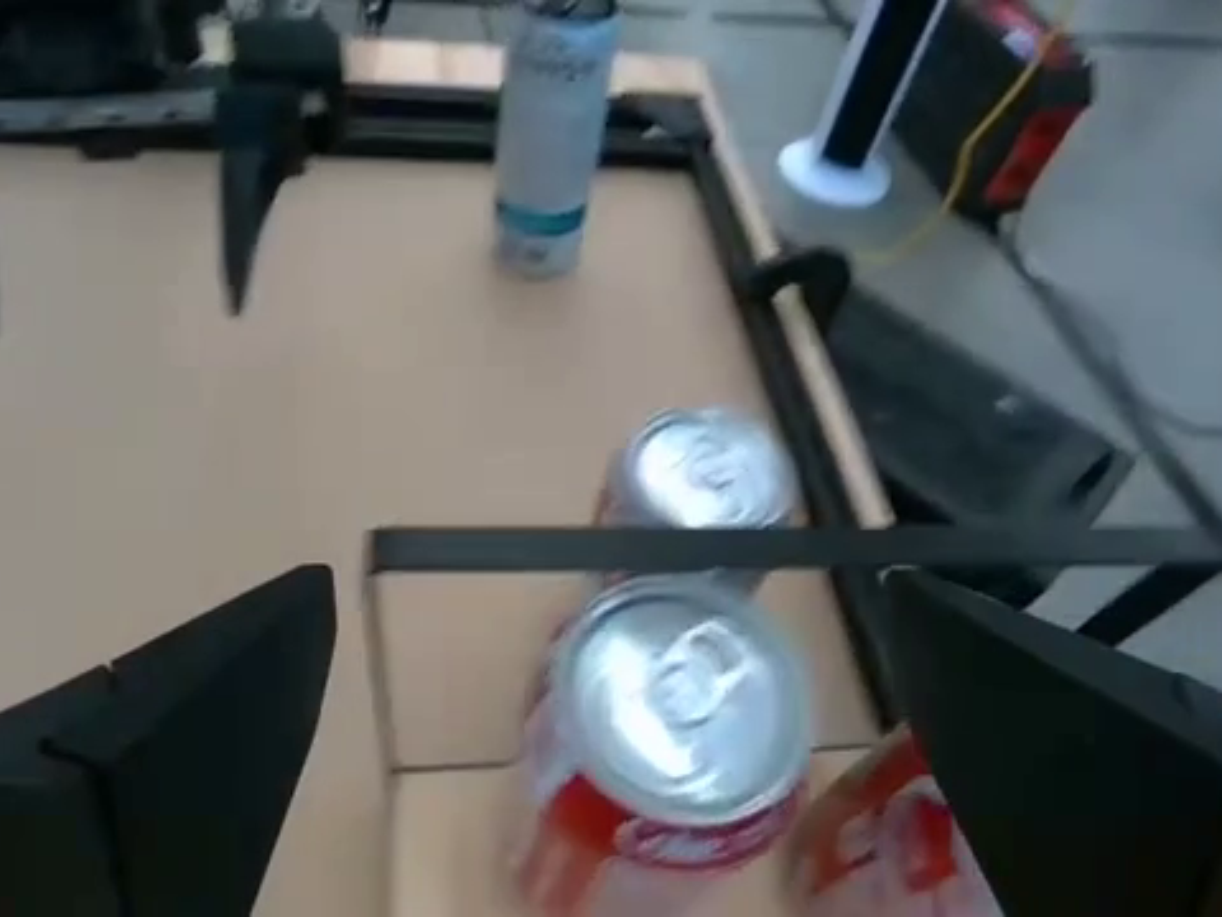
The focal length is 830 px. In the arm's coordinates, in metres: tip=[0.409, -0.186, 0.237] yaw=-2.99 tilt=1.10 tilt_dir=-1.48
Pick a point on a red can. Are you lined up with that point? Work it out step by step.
Red can: at (665, 714)
Going straight down, the gripper lands: below the image
Error right in the image: about 0.027 m
Error up in the image: about 0.018 m
Image right, in the arm's axes = (cos(yaw), sin(yaw)) = (cos(-2.99), sin(-2.99)) = (-0.989, -0.151)
Image up, in the arm's axes = (-sin(yaw), cos(yaw)) = (0.151, -0.989)
Move = error right * image right + error up * image up = 0.027 * (-0.989, -0.151) + 0.018 * (0.151, -0.989) = (-0.024, -0.022) m
Target = tip + move = (0.409, -0.186) + (-0.024, -0.022) = (0.385, -0.208) m
Length of the move = sqrt((-0.024)^2 + (-0.022)^2) = 0.033 m
Lined up (within 0.02 m)? 0.033 >= 0.02, so no
